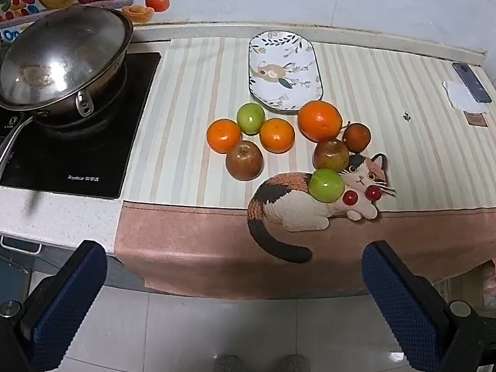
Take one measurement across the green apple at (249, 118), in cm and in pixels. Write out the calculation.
Physical span ≈ 6.2 cm
Endpoints: (243, 132), (257, 103)
Span in the image = √((257 − 243)² + (132 − 103)²) = 32 px
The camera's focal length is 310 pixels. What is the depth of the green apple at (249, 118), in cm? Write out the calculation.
Depth = focal length × physical span ÷ span in the image = 310 × 6.2 ÷ 32 = 60.1 cm
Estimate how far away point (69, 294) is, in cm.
8.0
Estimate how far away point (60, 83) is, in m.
0.464
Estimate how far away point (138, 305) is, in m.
1.110
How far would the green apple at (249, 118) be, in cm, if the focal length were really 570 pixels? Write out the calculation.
Depth = focal length × physical span ÷ span in the image = 570 × 6.2 ÷ 32 = 110.4 cm
